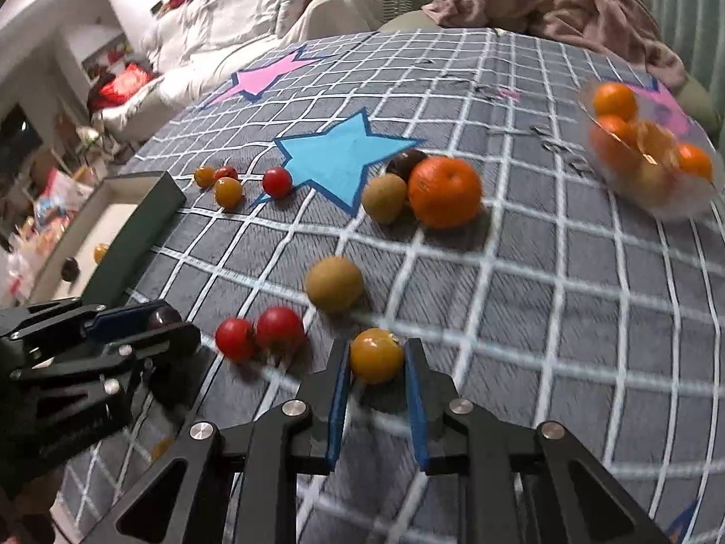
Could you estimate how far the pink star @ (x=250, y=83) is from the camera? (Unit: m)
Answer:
About 0.396 m.
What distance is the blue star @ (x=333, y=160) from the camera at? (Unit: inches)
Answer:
I'd say 8.5 in.
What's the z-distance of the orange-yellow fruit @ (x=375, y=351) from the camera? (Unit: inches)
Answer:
That's 4.3 in.
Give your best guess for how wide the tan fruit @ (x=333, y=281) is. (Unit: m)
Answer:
roughly 0.026 m
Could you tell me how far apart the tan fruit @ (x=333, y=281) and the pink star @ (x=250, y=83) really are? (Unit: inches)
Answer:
Roughly 17.4 in.
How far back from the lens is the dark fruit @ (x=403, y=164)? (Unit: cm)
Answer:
The depth is 16.6 cm.
